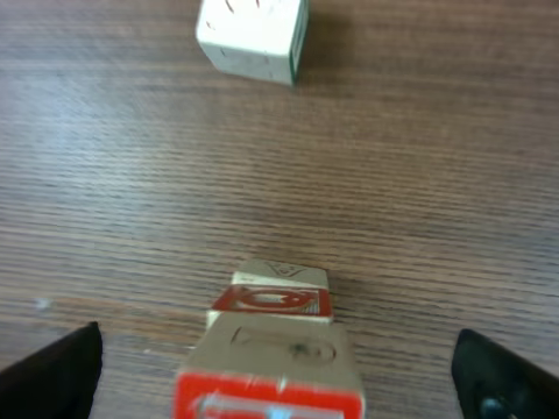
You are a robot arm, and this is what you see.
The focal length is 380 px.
Which is the more distant of point [479, 398] and point [100, 114]?
Point [100, 114].
Say the depth of point [219, 135].
14.9 cm.
Is the gap between the camera and point [480, 367] smaller than 20 cm? True or false?
True.
For this image, determine the depth of point [412, 386].
14.4 cm.
Give me the range from the camera to point [482, 154].
14.1 cm.
